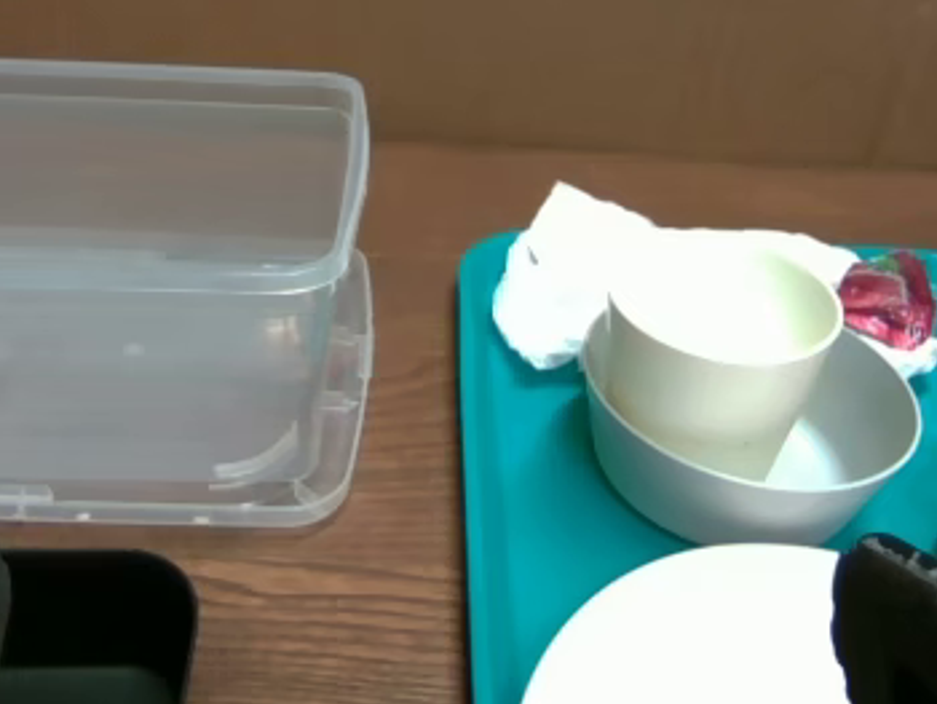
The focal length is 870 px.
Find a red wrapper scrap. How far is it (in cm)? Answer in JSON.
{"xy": [884, 290], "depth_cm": 40.3}
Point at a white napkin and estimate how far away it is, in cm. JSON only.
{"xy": [574, 244], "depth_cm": 44.2}
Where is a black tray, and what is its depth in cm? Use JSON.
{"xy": [92, 675], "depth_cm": 25.0}
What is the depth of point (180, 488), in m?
0.320
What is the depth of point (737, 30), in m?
0.577
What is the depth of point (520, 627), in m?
0.277
